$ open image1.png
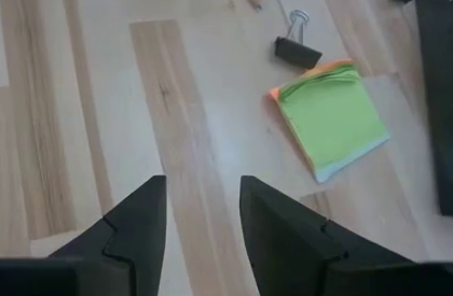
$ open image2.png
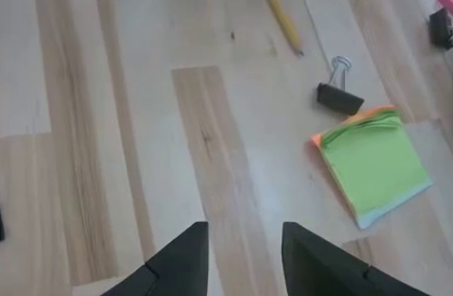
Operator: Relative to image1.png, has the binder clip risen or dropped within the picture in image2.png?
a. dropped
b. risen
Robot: a
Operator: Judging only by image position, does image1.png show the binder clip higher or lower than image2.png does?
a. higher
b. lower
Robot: a
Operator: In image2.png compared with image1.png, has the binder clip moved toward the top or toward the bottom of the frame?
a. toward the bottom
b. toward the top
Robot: a
